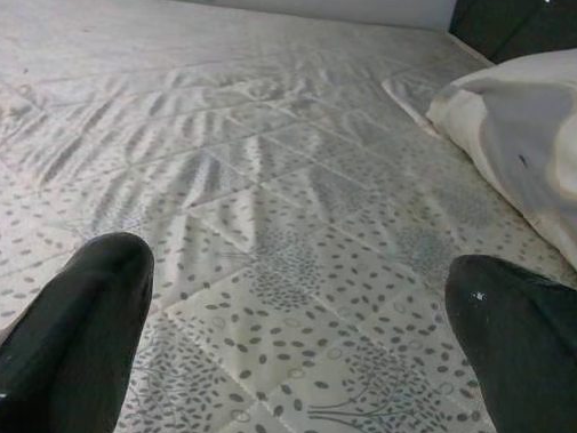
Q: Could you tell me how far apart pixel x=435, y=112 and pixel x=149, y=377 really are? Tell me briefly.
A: Somewhere around 0.630 m.
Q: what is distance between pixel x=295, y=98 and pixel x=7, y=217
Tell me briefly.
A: ~0.481 m
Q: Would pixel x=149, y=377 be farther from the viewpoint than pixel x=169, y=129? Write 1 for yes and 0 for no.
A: 0
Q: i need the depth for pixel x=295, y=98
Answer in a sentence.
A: Its depth is about 0.758 m.
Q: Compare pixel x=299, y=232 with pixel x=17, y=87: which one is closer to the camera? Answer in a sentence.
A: That's pixel x=299, y=232.
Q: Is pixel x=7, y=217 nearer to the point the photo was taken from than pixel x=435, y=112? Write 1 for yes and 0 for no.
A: 1
